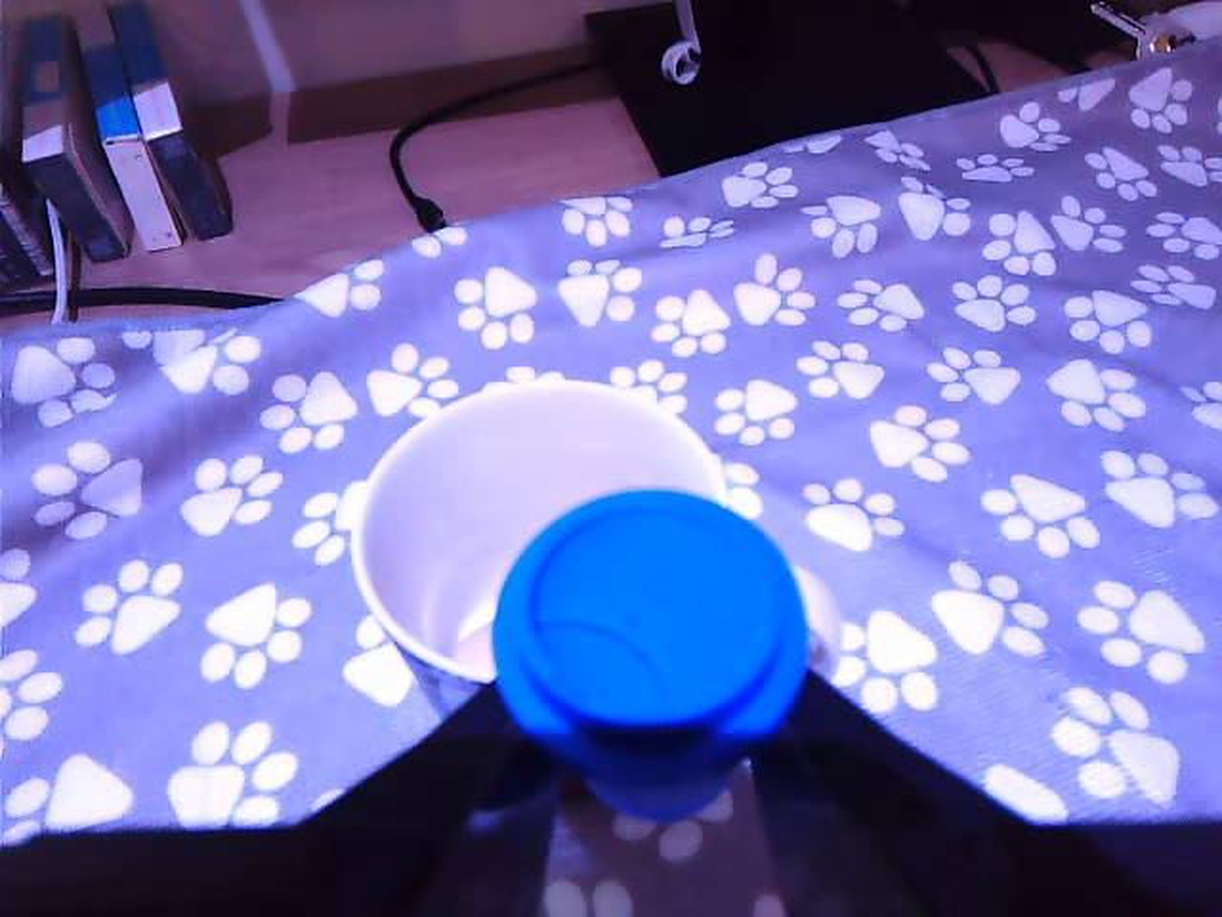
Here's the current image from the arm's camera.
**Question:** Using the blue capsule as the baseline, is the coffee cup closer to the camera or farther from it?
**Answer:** farther

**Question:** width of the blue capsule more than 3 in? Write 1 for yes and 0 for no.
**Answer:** 0

